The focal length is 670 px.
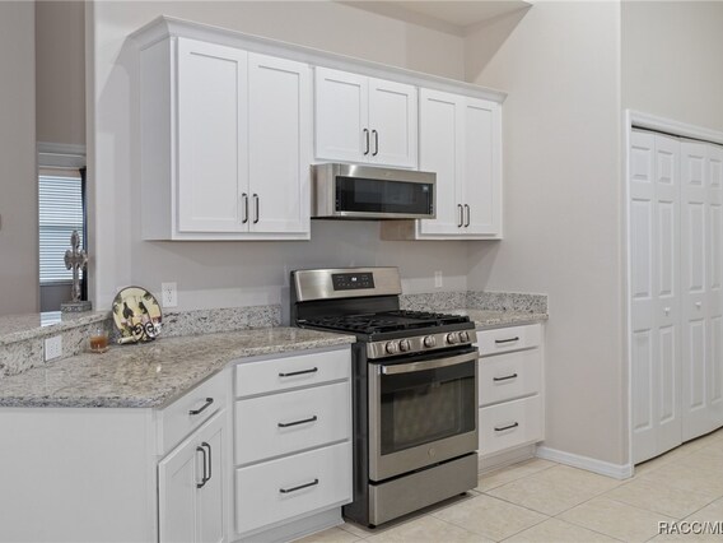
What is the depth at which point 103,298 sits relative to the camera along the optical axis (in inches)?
119

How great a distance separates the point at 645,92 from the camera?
3935 millimetres

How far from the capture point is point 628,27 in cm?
378

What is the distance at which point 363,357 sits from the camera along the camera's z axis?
3030mm

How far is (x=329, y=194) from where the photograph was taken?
3.27 metres

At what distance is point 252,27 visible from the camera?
3.49m

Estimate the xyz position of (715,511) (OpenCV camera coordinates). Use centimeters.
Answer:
(170, 115, 326)

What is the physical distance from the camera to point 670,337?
421 cm

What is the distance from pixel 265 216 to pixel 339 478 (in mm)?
1252

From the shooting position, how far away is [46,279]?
637 centimetres

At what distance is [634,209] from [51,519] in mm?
3335

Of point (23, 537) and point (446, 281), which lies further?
point (446, 281)

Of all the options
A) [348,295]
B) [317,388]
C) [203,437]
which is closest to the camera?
[203,437]

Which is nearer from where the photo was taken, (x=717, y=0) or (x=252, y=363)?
(x=252, y=363)

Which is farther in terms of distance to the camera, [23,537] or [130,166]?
[130,166]

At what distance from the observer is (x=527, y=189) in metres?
4.18

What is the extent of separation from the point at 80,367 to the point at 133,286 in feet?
2.57

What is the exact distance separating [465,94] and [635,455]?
2.32m

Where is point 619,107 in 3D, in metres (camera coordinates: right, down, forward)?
(1.41, -0.90, 3.72)

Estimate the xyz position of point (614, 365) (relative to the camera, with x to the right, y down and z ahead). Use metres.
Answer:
(1.40, 0.52, 3.75)

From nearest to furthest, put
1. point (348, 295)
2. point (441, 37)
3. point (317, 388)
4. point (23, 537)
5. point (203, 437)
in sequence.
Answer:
point (23, 537) → point (203, 437) → point (317, 388) → point (348, 295) → point (441, 37)

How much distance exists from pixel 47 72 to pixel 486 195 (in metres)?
3.64

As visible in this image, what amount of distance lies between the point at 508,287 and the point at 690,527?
66.9 inches
